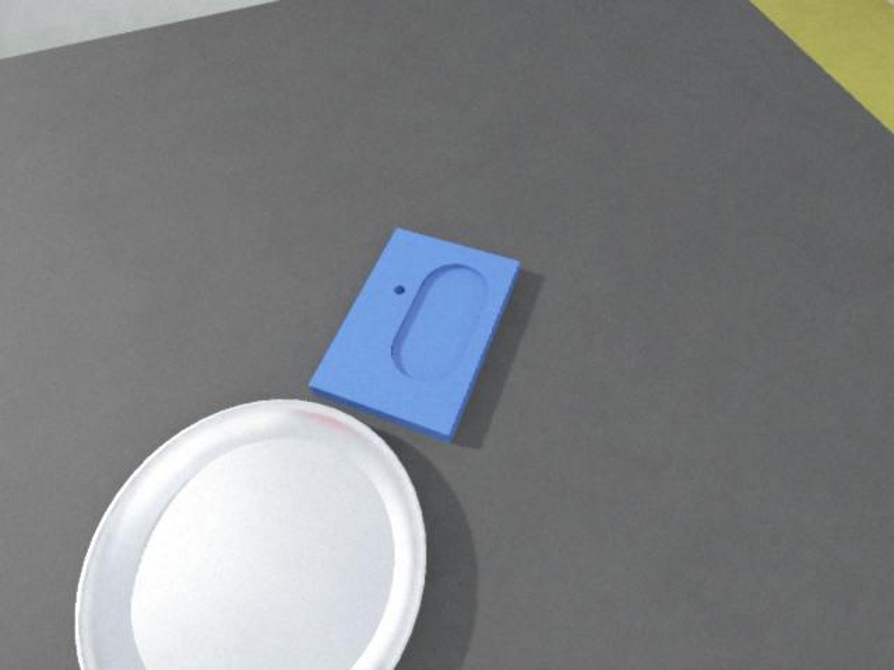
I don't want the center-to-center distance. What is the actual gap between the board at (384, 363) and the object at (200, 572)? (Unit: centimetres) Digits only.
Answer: 1.1
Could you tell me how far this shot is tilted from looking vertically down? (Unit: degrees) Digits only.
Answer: 30
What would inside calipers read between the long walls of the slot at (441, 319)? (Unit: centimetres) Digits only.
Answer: 4.8
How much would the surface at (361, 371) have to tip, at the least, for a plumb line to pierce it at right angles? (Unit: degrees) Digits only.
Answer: 0
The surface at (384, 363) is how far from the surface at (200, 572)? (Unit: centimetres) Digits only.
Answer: 15.6
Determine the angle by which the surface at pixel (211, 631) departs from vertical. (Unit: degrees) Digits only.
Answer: 90
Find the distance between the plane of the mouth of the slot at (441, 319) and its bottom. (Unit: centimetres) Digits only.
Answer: 0.5
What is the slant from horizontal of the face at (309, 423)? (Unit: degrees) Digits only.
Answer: 37
